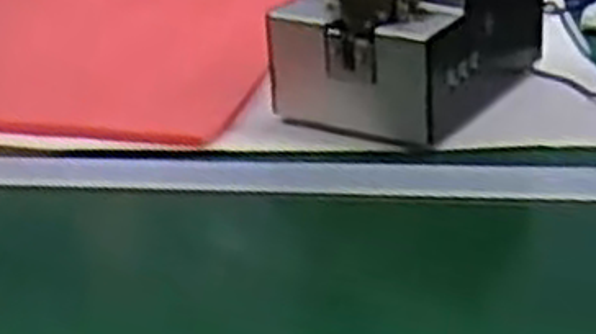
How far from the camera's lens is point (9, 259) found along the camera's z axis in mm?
1400

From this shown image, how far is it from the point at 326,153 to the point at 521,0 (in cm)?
19.9

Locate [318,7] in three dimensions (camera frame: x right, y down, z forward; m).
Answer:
(0.014, -0.107, 0.813)

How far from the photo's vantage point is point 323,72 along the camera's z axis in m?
0.81

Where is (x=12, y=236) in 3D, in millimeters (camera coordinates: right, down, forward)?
(-317, 77, 1390)

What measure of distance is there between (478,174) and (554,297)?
0.51 m

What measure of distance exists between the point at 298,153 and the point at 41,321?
697mm

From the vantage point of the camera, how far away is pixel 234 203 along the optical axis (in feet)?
4.49

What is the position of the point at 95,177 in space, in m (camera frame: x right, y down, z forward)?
(-0.139, 0.007, 0.855)

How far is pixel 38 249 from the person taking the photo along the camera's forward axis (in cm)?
140.6

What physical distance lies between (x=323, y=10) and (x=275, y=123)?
0.09 metres

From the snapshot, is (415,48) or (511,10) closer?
(415,48)

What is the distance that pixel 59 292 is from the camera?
1.43 m

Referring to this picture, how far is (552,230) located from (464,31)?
1.710 feet

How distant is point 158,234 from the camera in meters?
1.41

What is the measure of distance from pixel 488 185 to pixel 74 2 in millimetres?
494

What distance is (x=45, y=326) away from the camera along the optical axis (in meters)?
1.43

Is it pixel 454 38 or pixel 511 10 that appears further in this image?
pixel 511 10

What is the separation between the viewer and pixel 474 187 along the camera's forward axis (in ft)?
2.65

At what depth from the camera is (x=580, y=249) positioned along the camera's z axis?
124.3cm
